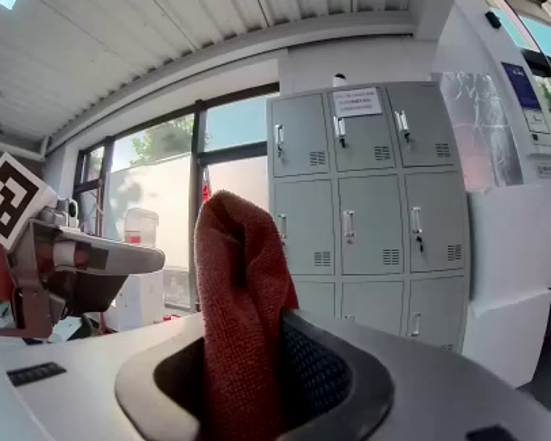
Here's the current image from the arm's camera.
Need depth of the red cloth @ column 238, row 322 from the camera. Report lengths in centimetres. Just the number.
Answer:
8.6
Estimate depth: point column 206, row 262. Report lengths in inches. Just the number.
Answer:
3.9
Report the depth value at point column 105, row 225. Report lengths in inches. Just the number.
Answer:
90.8
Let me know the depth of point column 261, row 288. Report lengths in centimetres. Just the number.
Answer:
10.1
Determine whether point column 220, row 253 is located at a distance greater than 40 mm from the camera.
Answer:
Yes.
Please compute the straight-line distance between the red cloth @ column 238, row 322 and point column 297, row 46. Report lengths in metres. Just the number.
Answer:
2.081
